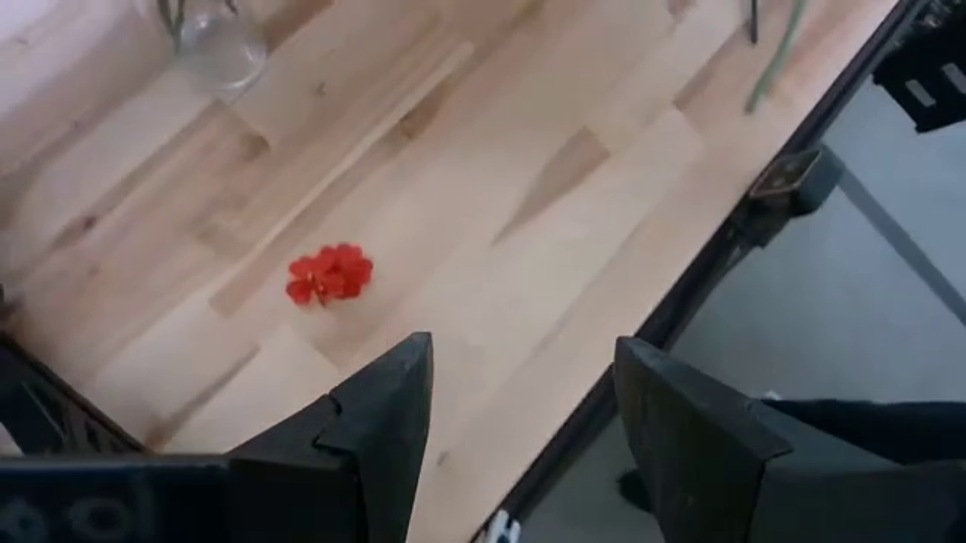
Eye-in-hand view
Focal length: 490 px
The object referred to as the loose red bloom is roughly 5.5 centimeters long.
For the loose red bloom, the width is 3.6 centimeters.
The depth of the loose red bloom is 30.8 centimeters.
